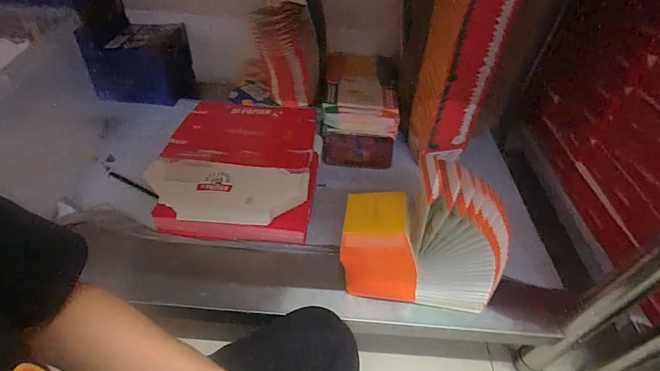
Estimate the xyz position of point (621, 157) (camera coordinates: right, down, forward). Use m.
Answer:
(0.615, -0.059, 0.732)

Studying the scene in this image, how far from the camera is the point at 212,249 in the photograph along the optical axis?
63.2 cm

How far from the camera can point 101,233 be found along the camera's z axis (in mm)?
629

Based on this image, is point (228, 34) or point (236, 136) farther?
point (228, 34)

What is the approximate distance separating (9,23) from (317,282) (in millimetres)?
804

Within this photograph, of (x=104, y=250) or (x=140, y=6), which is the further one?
(x=140, y=6)

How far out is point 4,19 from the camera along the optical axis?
0.697 meters

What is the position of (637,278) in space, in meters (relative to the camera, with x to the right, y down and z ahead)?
(0.387, 0.117, 0.436)

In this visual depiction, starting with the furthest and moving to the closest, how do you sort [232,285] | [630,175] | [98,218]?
[630,175] > [98,218] > [232,285]

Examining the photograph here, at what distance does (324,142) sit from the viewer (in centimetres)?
80.6

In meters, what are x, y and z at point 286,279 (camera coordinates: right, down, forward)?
(-0.077, 0.165, 0.606)

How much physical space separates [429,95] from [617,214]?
499 mm

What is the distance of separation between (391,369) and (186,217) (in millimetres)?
482

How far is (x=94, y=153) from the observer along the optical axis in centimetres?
77.6

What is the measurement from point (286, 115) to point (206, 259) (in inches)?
14.87

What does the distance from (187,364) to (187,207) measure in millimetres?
320

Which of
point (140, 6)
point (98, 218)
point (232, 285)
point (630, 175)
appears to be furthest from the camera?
point (140, 6)

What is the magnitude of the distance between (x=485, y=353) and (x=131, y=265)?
0.689 meters

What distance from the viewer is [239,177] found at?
654mm

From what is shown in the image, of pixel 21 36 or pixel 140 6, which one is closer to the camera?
pixel 21 36

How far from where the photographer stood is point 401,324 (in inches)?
21.62

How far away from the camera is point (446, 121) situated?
0.749 meters

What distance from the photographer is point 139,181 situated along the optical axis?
73.7cm
